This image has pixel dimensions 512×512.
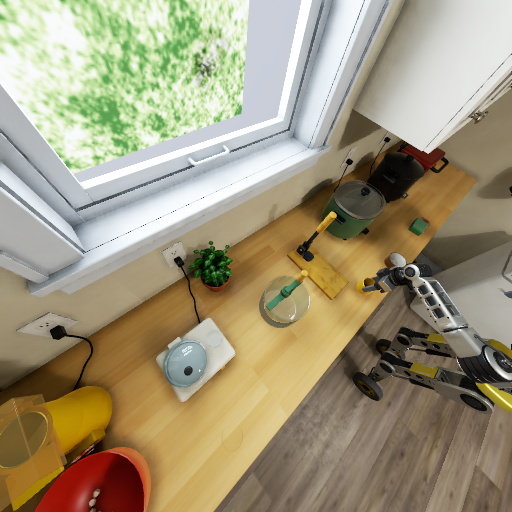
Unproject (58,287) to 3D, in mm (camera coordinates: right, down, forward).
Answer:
(-423, 67, 426)

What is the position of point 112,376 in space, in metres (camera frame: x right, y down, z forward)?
(-0.475, 0.399, 0.658)

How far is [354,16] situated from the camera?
0.490 m

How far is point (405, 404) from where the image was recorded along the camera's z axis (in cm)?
154.9

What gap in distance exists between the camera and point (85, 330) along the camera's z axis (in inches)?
26.32

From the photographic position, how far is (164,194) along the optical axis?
56.5cm

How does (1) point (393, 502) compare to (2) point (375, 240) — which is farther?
(1) point (393, 502)

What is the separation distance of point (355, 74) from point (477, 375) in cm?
91.8

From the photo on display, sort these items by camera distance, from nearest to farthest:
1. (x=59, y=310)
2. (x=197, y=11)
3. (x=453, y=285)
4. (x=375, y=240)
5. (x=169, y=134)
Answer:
(x=59, y=310) < (x=375, y=240) < (x=453, y=285) < (x=197, y=11) < (x=169, y=134)

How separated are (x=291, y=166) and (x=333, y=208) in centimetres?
37.7

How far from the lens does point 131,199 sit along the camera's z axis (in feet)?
1.742

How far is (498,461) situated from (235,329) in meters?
2.310

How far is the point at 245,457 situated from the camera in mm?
606

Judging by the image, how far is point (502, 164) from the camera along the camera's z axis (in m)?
1.442

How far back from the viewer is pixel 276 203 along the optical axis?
0.953 m

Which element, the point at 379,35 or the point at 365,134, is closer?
the point at 379,35

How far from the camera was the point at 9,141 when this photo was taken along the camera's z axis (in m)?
0.321

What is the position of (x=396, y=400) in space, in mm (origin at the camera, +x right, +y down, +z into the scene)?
(1098, 1129, 1554)

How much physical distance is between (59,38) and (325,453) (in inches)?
199.15

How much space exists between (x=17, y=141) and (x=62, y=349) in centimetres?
64.8

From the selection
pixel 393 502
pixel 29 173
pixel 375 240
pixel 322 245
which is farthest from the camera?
pixel 393 502

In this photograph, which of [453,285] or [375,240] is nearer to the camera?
[375,240]

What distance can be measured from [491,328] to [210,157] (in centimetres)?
225.7
